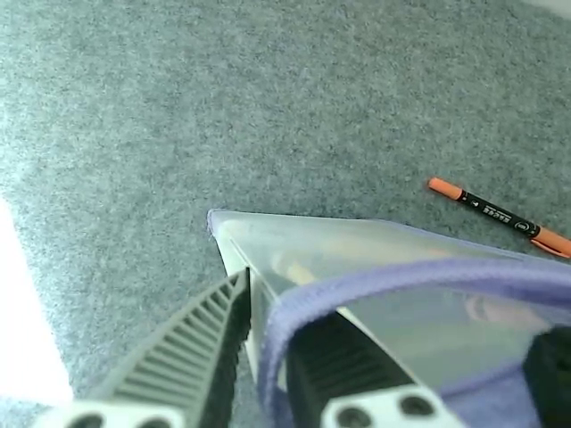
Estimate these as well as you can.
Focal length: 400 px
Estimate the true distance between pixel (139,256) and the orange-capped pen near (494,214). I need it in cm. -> 27.8 cm
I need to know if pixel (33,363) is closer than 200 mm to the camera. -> no
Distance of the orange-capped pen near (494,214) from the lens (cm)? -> 33.0 cm
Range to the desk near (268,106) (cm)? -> 31.9 cm
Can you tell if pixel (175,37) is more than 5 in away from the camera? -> yes
